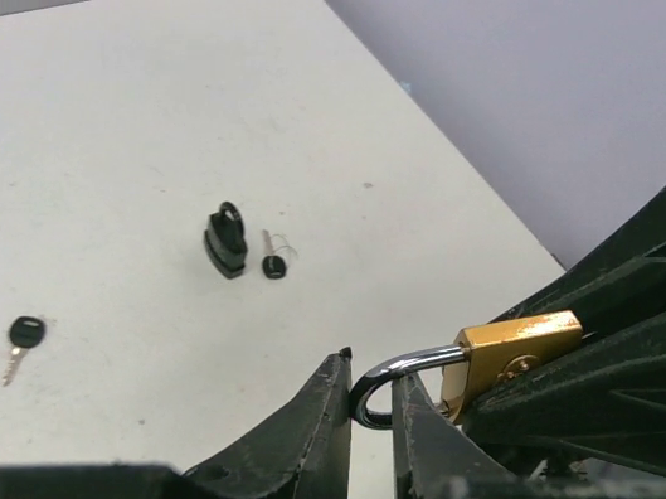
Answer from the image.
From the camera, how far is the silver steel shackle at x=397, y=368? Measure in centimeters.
13.2 centimeters
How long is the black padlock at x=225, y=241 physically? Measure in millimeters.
75 millimeters
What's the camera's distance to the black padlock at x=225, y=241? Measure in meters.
0.547 meters
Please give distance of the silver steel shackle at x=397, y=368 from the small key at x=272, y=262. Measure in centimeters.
49.3 centimeters
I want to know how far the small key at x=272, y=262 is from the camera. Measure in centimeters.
60.2 centimeters
